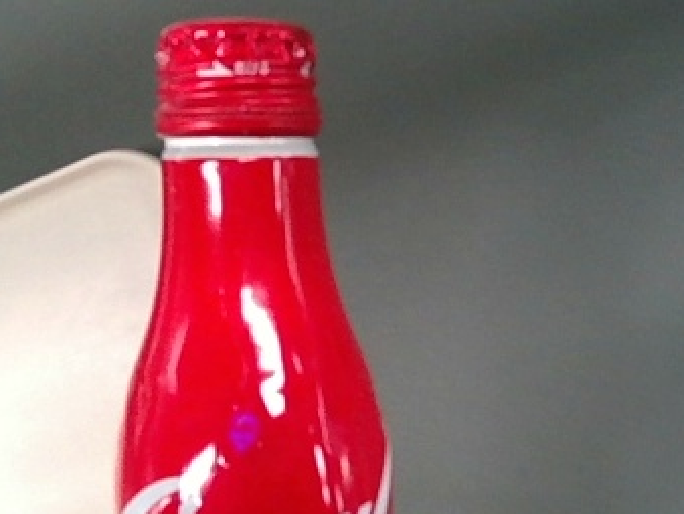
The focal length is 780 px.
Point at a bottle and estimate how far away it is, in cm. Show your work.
Pixel: (255, 500)
Opposite edges: (129, 398), (375, 396)
Size in the image = sqrt((375 - 129)^2 + (398 - 396)^2) = 246 px
Actual size ≈ 4.3 cm
Distance = focal length * actual size / size in the image = 780 * 4.3 / 246 = 13.6 cm
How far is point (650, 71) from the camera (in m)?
0.329
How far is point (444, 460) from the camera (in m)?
0.351
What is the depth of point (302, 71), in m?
0.132
